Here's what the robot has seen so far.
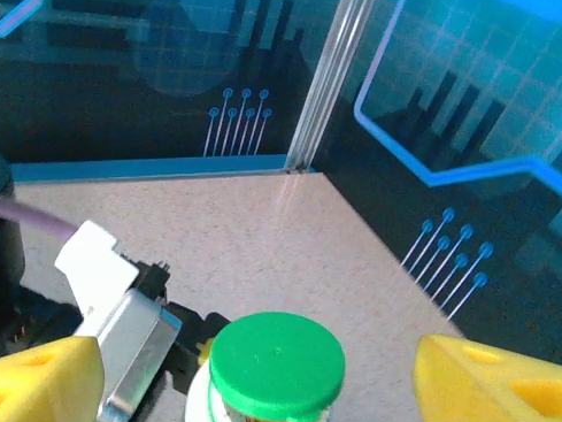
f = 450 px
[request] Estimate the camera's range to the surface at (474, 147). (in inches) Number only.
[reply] 24.9
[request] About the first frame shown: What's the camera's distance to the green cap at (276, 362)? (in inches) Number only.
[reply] 5.3
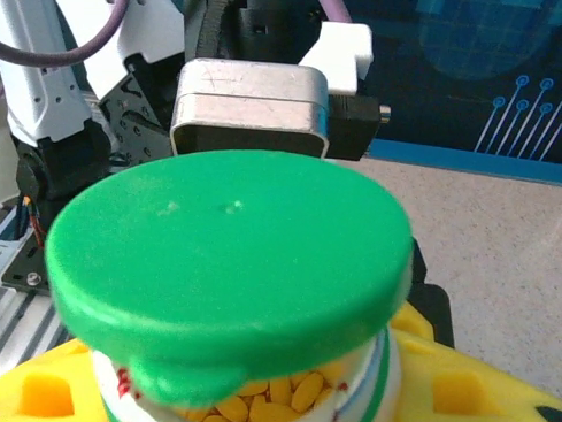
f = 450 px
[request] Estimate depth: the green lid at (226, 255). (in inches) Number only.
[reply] 2.0
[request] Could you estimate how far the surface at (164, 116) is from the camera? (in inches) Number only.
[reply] 10.1
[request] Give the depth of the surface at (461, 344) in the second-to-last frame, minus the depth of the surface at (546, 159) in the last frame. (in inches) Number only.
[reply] -27.6
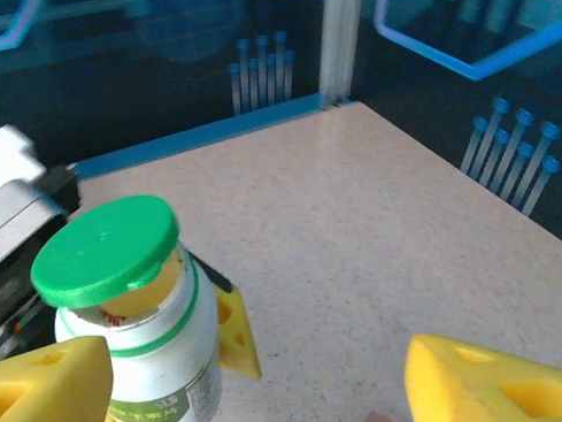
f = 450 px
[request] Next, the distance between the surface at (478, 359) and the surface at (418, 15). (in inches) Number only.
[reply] 28.0
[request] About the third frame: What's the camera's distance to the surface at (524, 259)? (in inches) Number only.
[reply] 22.8
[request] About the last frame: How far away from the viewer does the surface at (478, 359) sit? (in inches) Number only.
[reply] 3.2
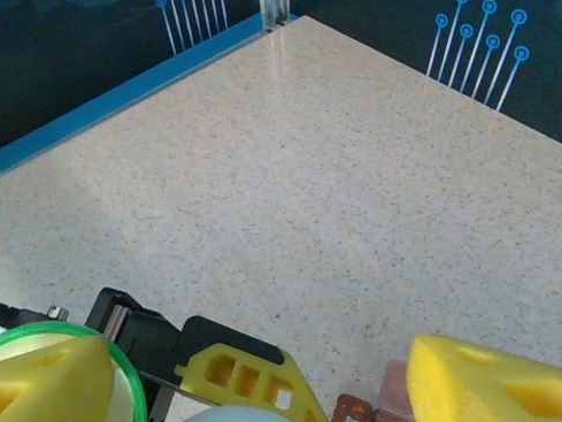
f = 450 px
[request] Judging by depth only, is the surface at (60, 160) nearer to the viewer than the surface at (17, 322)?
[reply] No.
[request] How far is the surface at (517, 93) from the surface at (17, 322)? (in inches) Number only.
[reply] 24.1
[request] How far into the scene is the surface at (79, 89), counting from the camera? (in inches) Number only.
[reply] 26.0
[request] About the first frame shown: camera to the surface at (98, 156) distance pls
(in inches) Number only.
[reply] 29.4
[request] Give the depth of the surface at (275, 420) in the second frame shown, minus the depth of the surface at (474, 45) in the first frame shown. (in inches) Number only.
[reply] -22.3
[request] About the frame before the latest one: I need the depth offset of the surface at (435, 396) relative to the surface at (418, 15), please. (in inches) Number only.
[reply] -23.8
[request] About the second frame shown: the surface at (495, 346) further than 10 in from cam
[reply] Yes.
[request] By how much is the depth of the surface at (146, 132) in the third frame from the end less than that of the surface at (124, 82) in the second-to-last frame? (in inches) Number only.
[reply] 17.1
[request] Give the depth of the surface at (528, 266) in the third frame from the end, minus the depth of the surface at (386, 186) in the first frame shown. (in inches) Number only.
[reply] -7.6
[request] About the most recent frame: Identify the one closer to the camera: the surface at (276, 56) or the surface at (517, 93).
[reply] surface at (517, 93)
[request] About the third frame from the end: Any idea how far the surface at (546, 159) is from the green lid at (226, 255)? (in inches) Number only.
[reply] 34.3
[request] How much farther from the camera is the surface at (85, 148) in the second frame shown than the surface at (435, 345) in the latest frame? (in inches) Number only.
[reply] 13.5
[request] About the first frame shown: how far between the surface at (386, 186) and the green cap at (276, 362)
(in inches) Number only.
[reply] 26.5
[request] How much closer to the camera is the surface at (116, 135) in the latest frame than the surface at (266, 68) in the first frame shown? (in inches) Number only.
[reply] 6.9
